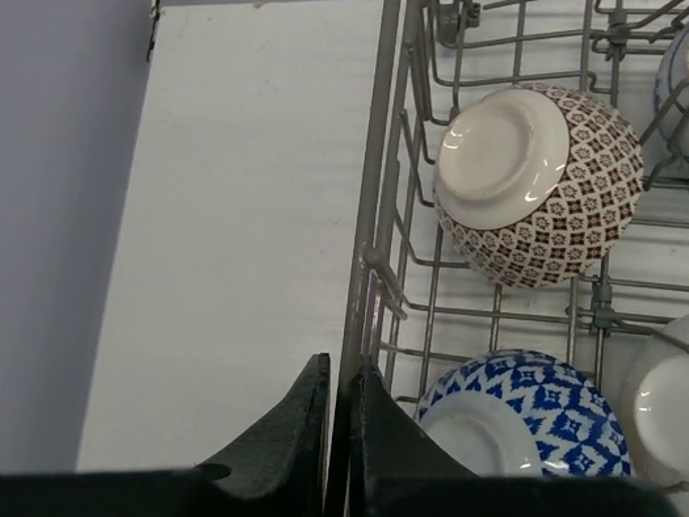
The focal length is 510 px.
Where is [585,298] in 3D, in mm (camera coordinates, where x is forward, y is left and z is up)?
(310, -151, -25)

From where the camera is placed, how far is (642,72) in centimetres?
32.5

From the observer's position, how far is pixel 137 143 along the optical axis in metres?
0.434

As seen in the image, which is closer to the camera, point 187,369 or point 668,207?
point 668,207

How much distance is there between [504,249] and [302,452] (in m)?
0.193

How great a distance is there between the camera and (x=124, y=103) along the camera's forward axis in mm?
455

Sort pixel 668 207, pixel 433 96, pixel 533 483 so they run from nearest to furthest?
pixel 533 483 < pixel 668 207 < pixel 433 96

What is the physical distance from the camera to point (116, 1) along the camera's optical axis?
1.446 ft

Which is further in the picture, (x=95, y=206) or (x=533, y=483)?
(x=95, y=206)

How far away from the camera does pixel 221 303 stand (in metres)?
0.385

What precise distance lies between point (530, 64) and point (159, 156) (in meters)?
0.296

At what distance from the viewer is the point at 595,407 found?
0.748 ft

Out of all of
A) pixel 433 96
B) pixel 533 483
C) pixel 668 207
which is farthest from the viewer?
pixel 433 96

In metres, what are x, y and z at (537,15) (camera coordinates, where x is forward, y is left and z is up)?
(0.372, -0.142, 0.179)

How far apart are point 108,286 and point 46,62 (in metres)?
0.169

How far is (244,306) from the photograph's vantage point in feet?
1.247

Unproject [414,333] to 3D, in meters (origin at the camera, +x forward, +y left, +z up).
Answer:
(0.336, -0.046, -0.050)

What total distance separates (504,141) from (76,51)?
1.120 ft

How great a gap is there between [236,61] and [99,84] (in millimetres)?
113

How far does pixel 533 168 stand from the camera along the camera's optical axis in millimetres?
230

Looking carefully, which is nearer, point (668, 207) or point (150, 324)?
point (668, 207)

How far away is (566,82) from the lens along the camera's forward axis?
35.3 centimetres

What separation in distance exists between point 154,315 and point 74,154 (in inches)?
5.54
